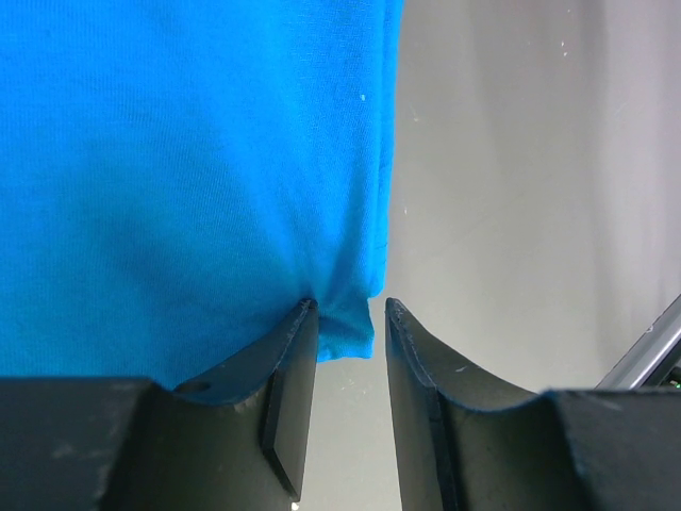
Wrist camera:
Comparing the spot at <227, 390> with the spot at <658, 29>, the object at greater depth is the spot at <658, 29>.
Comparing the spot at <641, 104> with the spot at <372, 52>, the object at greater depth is the spot at <641, 104>.
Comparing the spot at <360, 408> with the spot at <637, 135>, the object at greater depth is the spot at <637, 135>.
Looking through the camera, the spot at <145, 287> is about 12.0 cm away.
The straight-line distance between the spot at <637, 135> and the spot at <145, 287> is 29.0 cm.
